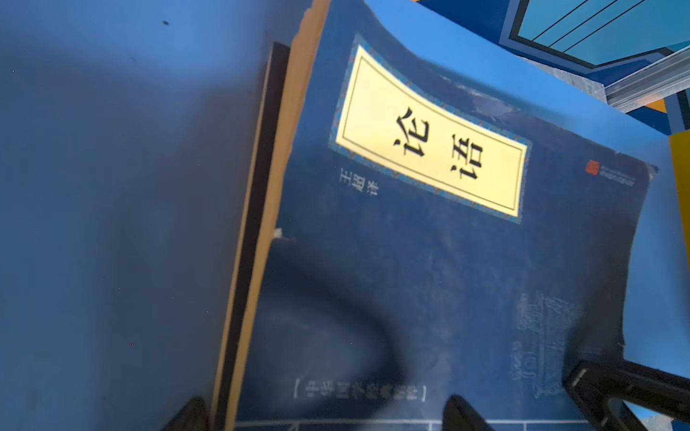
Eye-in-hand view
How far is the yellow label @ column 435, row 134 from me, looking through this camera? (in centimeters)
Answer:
It's 12.3 cm away.
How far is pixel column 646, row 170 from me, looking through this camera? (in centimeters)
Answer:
It's 17.4 cm away.
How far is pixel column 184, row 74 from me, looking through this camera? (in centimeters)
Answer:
It's 11.2 cm away.
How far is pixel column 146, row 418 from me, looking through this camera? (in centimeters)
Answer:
It's 8.8 cm away.
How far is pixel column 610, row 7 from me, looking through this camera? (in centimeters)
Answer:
It's 43.6 cm away.
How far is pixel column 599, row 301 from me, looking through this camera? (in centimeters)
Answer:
It's 15.8 cm away.
